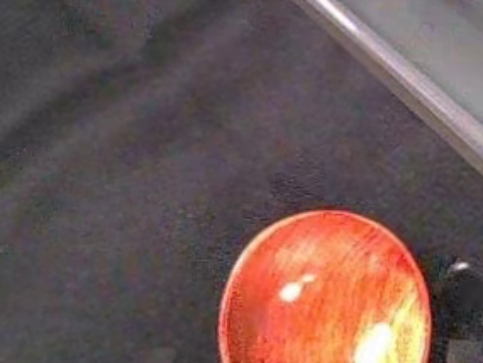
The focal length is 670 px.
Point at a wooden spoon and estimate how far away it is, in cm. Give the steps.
Pixel: (324, 331)
Endpoints: (222, 357), (426, 357)
Size in pixels = 426 - 222 = 204 px
Real size ~ 5.7 cm
Depth = focal length * real size / size in pixels = 670 * 5.7 / 204 = 18.7 cm
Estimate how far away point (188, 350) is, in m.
0.215
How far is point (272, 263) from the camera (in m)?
0.198
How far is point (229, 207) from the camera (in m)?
0.237
